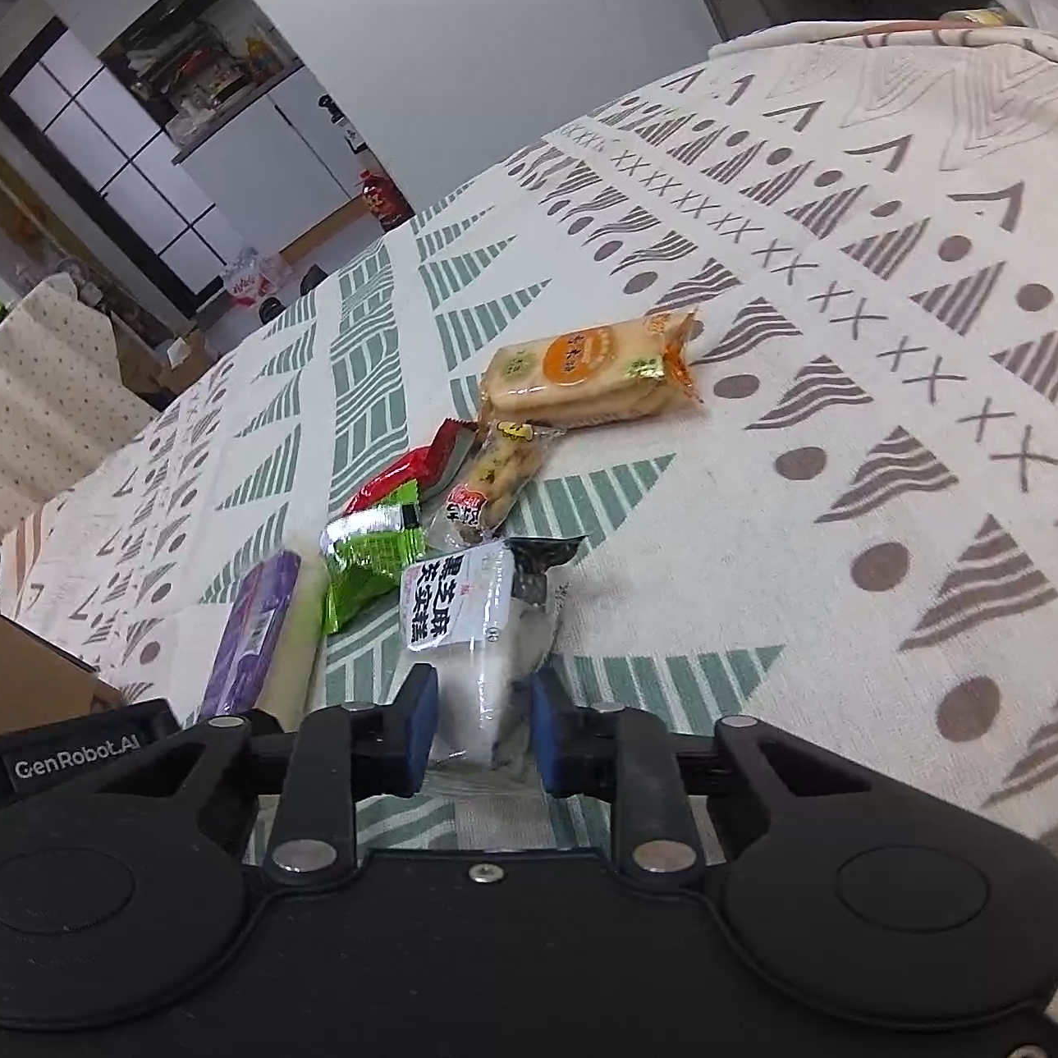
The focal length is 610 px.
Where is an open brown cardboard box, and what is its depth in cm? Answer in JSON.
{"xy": [10, 689], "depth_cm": 23.2}
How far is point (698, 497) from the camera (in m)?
0.186
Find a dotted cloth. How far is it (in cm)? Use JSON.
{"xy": [10, 419], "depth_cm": 71.8}
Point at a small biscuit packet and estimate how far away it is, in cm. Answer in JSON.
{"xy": [498, 476], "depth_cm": 22.4}
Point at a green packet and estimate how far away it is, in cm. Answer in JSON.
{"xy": [371, 558], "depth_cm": 22.6}
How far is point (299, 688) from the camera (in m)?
0.223
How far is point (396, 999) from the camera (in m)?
0.038
